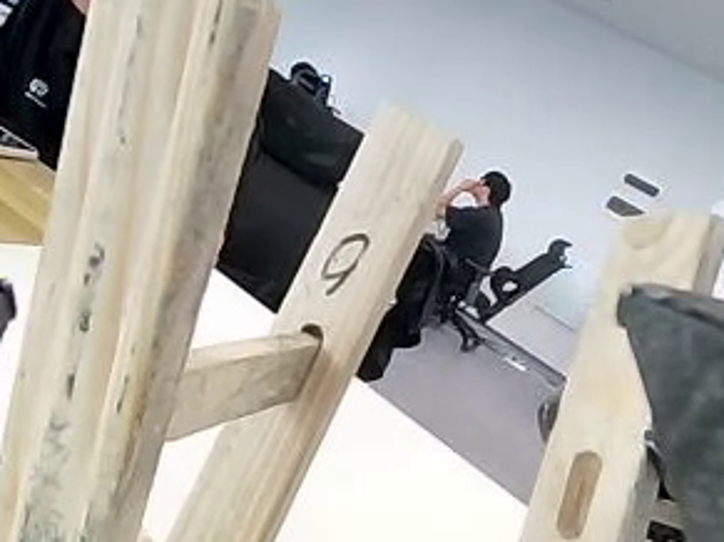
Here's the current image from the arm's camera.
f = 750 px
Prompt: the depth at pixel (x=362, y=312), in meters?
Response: About 0.275 meters

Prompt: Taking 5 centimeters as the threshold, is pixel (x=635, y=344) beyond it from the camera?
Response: Yes

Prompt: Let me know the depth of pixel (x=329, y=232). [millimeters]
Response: About 282 millimeters

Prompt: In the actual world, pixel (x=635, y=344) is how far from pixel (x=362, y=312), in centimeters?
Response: About 18.3 centimeters

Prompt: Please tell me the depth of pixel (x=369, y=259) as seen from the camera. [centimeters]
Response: About 27.4 centimeters

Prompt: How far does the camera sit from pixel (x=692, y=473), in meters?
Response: About 0.084 meters

